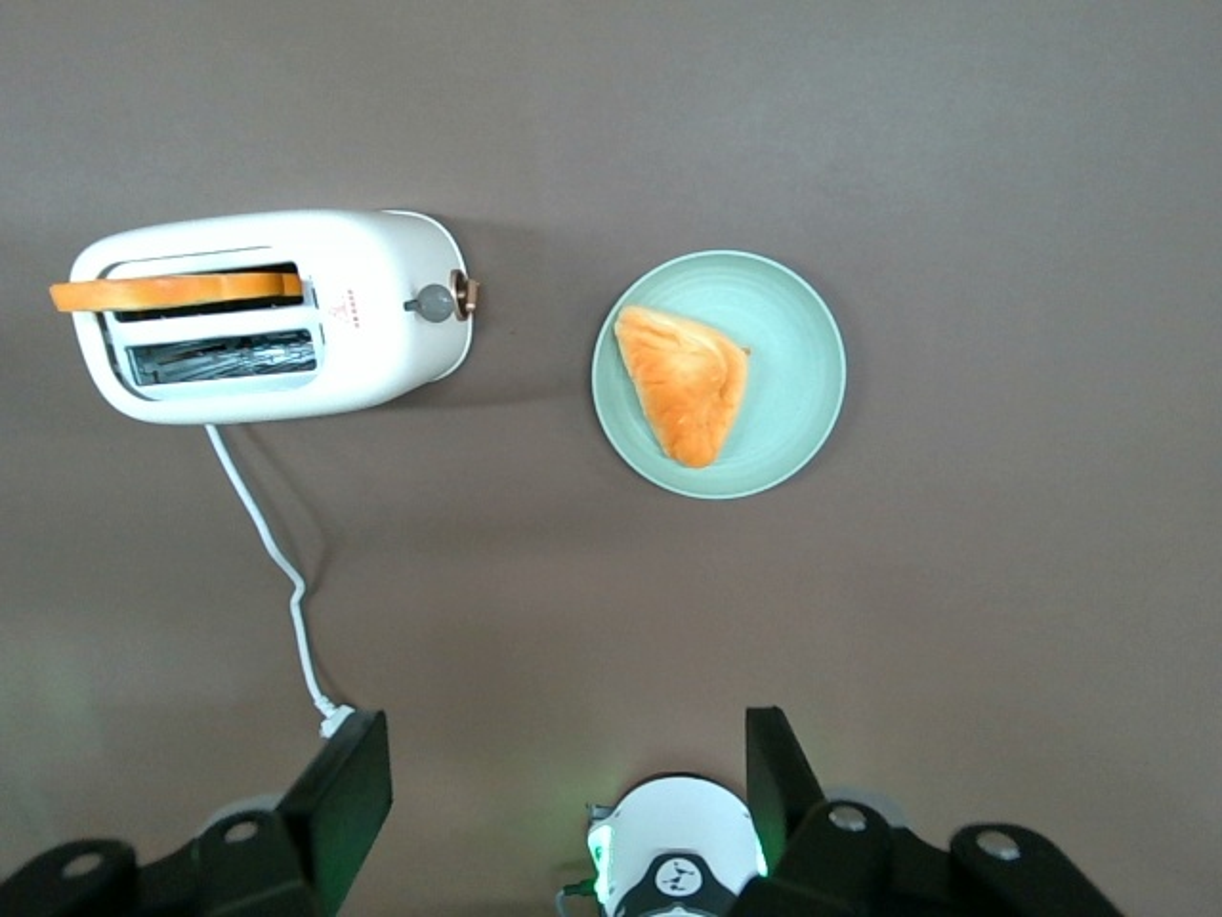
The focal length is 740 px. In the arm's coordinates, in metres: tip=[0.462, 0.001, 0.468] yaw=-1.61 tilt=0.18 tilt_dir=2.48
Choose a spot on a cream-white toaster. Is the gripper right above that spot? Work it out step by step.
Cream-white toaster: pixel (268, 316)
Where the gripper would land: (667, 376)
Error right in the image: about -0.246 m
Error up in the image: about 0.059 m
Image right, in the arm's axes = (cos(yaw), sin(yaw)) = (cos(-1.61), sin(-1.61)) = (-0.039, -0.999)
Image up, in the arm's axes = (-sin(yaw), cos(yaw)) = (0.999, -0.039)
Move = error right * image right + error up * image up = -0.246 * (-0.039, -0.999) + 0.059 * (0.999, -0.039) = (0.069, 0.243) m
New position = tip + move = (0.462, 0.001) + (0.069, 0.243) = (0.531, 0.244) m
Length of the move = sqrt(0.069^2 + 0.243^2) = 0.253 m
Lined up (within 0.02 m)? 0.253 >= 0.02, so no
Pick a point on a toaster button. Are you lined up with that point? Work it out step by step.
Toaster button: pixel (436, 300)
Where the gripper would land: (667, 376)
Error right in the image: about -0.144 m
Error up in the image: about 0.065 m
Image right, in the arm's axes = (cos(yaw), sin(yaw)) = (cos(-1.61), sin(-1.61)) = (-0.039, -0.999)
Image up, in the arm's axes = (-sin(yaw), cos(yaw)) = (0.999, -0.039)
Move = error right * image right + error up * image up = -0.144 * (-0.039, -0.999) + 0.065 * (0.999, -0.039) = (0.071, 0.141) m
New position = tip + move = (0.462, 0.001) + (0.071, 0.141) = (0.533, 0.142) m
Length of the move = sqrt(0.071^2 + 0.141^2) = 0.158 m
Lined up (within 0.02 m)? 0.158 >= 0.02, so no
